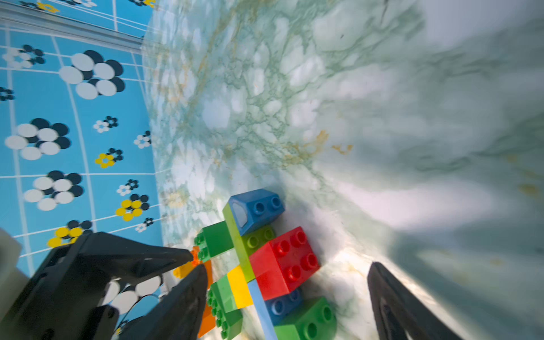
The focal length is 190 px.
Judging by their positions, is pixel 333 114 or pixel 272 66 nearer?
pixel 333 114

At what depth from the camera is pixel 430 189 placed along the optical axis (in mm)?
82

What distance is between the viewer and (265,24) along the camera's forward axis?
14.7cm

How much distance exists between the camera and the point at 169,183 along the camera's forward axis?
1.381ft

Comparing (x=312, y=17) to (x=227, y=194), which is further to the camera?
(x=227, y=194)

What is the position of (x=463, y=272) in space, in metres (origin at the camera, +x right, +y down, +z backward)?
(0.073, 0.040, -0.077)

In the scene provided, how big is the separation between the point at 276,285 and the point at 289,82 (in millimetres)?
127

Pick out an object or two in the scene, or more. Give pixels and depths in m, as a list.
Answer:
- red prong (284, 262): 0.119 m

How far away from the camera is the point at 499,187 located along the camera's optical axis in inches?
2.65

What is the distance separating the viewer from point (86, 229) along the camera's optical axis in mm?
567

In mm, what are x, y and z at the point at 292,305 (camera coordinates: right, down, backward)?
(7, 94, -137)

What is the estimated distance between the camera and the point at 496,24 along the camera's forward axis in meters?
0.064

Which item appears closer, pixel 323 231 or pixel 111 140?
pixel 323 231

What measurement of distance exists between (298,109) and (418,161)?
76mm

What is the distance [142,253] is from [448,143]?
0.217 metres

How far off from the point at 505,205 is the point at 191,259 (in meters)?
0.215

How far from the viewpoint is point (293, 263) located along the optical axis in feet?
0.399

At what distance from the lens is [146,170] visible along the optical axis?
2.157ft
